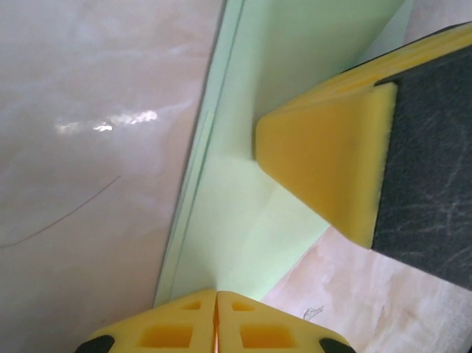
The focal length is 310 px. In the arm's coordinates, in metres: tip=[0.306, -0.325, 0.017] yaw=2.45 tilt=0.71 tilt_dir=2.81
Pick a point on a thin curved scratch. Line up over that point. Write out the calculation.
Thin curved scratch: at (46, 227)
Spot straight below the gripper: (212, 301)
Error right in the picture ≈ -0.042 m
Error up in the picture ≈ 0.032 m
Picture right, in the arm's axes = (cos(yaw), sin(yaw)) = (cos(2.45), sin(2.45)) = (-0.770, 0.638)
Picture up, in the arm's axes = (-sin(yaw), cos(yaw)) = (-0.638, -0.770)
Move = error right · picture right + error up · picture up = -0.042 · (-0.770, 0.638) + 0.032 · (-0.638, -0.770) = (0.012, -0.051) m
Goal = tip + move = (0.306, -0.325) + (0.012, -0.051) = (0.318, -0.376) m
Distance to move = √(0.012² + (-0.051)²) = 0.052 m
Already lined up (within 0.02 m)? 0.052 ≥ 0.02, so no
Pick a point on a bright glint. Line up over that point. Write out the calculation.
Bright glint: at (106, 128)
Spot straight below the gripper: (212, 301)
Error right in the picture ≈ -0.029 m
Error up in the picture ≈ 0.052 m
Picture right, in the arm's axes = (cos(yaw), sin(yaw)) = (cos(2.45), sin(2.45)) = (-0.770, 0.638)
Picture up, in the arm's axes = (-sin(yaw), cos(yaw)) = (-0.638, -0.770)
Move = error right · picture right + error up · picture up = -0.029 · (-0.770, 0.638) + 0.052 · (-0.638, -0.770) = (-0.011, -0.059) m
Goal = tip + move = (0.306, -0.325) + (-0.011, -0.059) = (0.295, -0.384) m
Distance to move = √((-0.011)² + (-0.059)²) = 0.060 m
Already lined up (within 0.02 m)? 0.060 ≥ 0.02, so no
